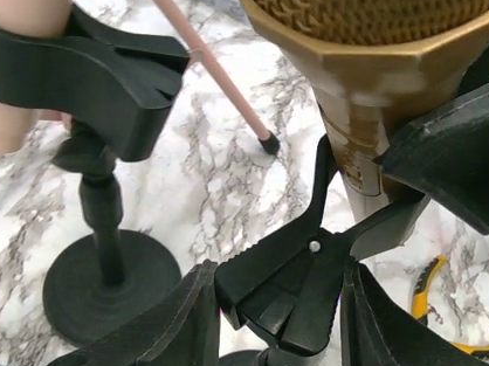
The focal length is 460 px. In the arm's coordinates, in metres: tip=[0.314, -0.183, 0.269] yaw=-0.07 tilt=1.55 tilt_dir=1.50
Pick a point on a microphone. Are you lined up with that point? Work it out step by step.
Microphone: at (385, 15)
Where the gripper would land if it went straight down: (283, 275)
Offset right in the picture ≈ 0.003 m
Offset up in the picture ≈ 0.000 m
Picture right, in the arm's axes = (cos(yaw), sin(yaw)) = (cos(-0.07), sin(-0.07)) = (0.998, -0.070)
Picture up, in the arm's axes = (-sin(yaw), cos(yaw)) = (0.070, 0.998)
Move = offset right × picture right + offset up × picture up = 0.003 × (0.998, -0.070) + 0.000 × (0.070, 0.998) = (0.003, 0.000) m
Target = tip + move = (0.314, -0.183) + (0.003, 0.000) = (0.317, -0.183) m
Length of the move = √(0.003² + 0.000²) = 0.003 m
Lined up (within 0.02 m)? 0.003 < 0.02, so yes
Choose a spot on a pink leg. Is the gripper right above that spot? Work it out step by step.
Pink leg: at (234, 97)
Where the gripper would land if it went straight down: (283, 275)
Offset right in the picture ≈ -0.030 m
Offset up in the picture ≈ 0.295 m
Picture right, in the arm's axes = (cos(yaw), sin(yaw)) = (cos(-0.07), sin(-0.07)) = (0.998, -0.070)
Picture up, in the arm's axes = (-sin(yaw), cos(yaw)) = (0.070, 0.998)
Move = offset right × picture right + offset up × picture up = -0.030 × (0.998, -0.070) + 0.295 × (0.070, 0.998) = (-0.009, 0.297) m
Target = tip + move = (0.314, -0.183) + (-0.009, 0.297) = (0.305, 0.114) m
Length of the move = √((-0.009)² + 0.297²) = 0.297 m
Lined up (within 0.02 m)? 0.297 ≥ 0.02, so no
